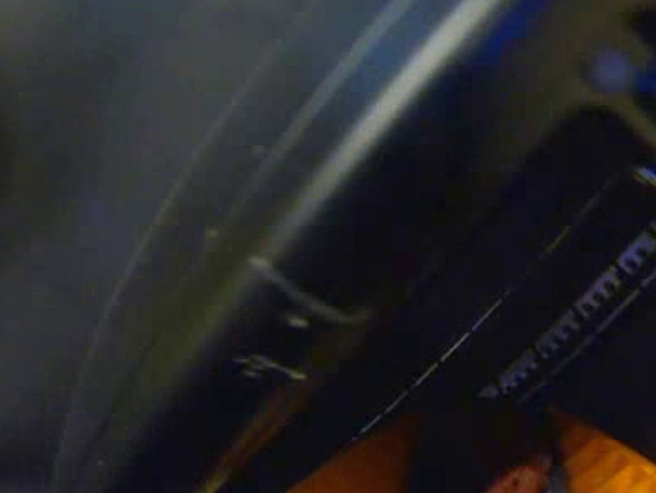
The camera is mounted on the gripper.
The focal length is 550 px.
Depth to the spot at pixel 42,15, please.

It's 33.1 cm away.

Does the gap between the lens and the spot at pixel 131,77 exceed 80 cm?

no

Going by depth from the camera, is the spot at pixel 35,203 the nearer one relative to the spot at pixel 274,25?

no

